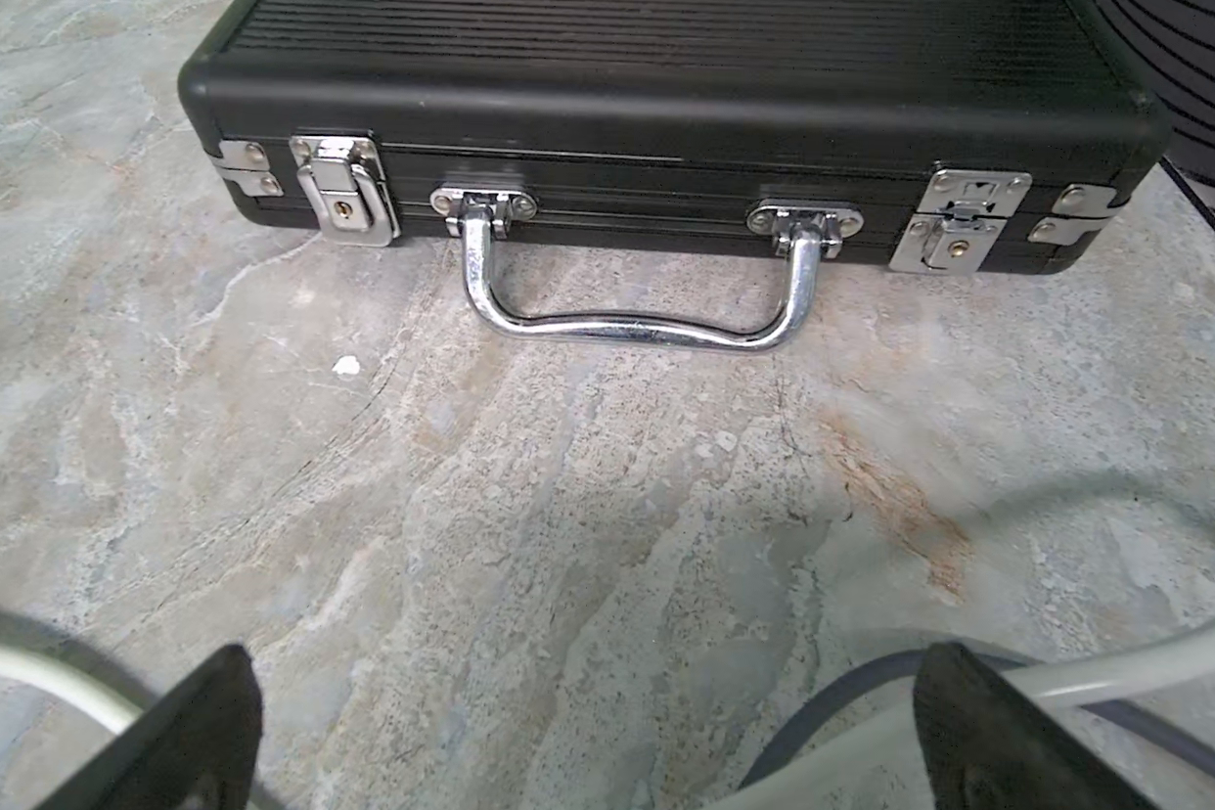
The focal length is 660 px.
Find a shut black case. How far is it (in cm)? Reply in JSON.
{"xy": [663, 62], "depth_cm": 21.1}
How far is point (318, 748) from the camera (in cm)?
15.3
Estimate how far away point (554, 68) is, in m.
0.208
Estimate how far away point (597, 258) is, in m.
0.243
